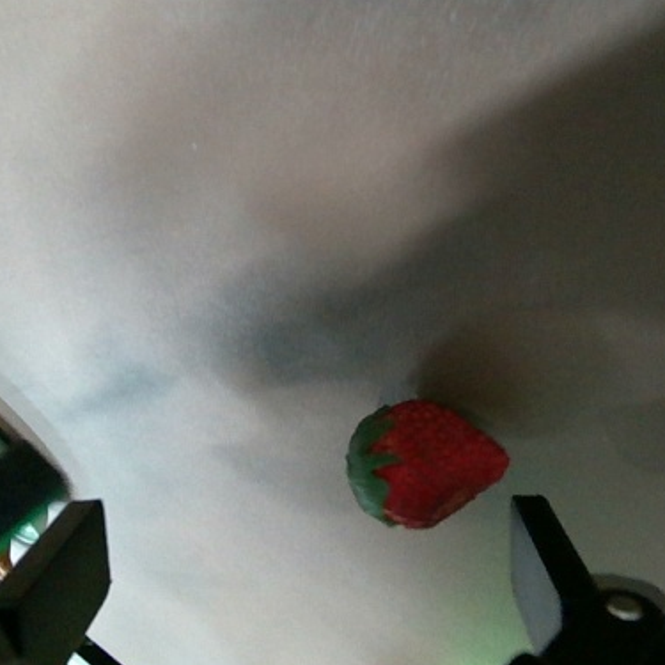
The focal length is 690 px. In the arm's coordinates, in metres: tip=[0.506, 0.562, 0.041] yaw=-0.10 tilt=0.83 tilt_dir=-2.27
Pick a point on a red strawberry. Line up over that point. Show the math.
Red strawberry: pixel (419, 461)
Going straight down, the gripper lands at: (352, 449)
Offset right in the image ≈ 0.018 m
Offset up in the image ≈ 0.008 m
Image right, in the arm's axes = (cos(yaw), sin(yaw)) = (cos(-0.10), sin(-0.10)) = (0.995, -0.100)
Image up, in the arm's axes = (-sin(yaw), cos(yaw)) = (0.100, 0.995)
Move = offset right × image right + offset up × image up = 0.018 × (0.995, -0.100) + 0.008 × (0.100, 0.995) = (0.019, 0.006) m
New position = tip + move = (0.506, 0.562) + (0.019, 0.006) = (0.525, 0.568) m
Distance to move = √(0.019² + 0.006²) = 0.01992 m
Already lined up (within 0.02 m)? 0.01992 < 0.02, so yes
